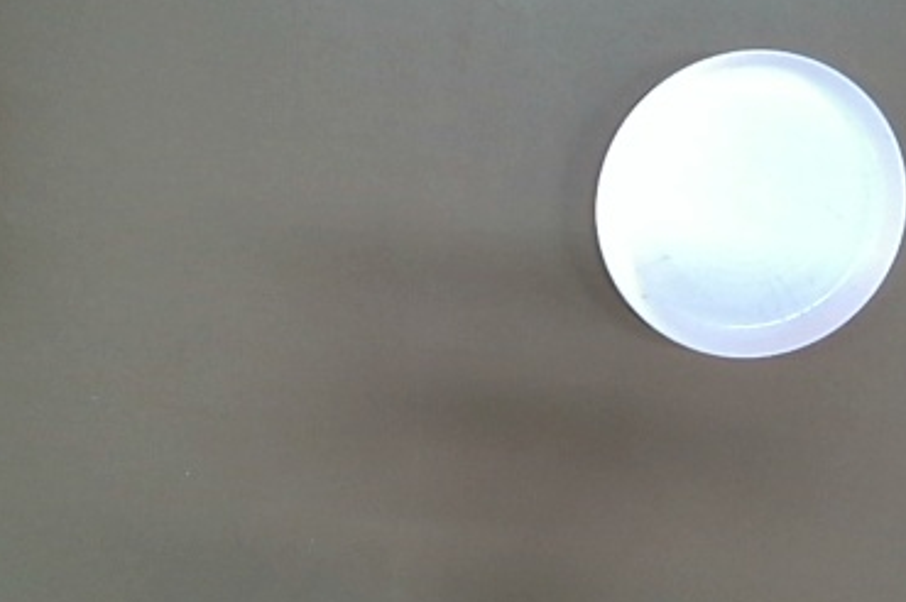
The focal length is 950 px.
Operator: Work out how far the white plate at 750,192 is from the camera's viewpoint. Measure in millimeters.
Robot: 581 mm
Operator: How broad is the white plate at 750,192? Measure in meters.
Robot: 0.187 m
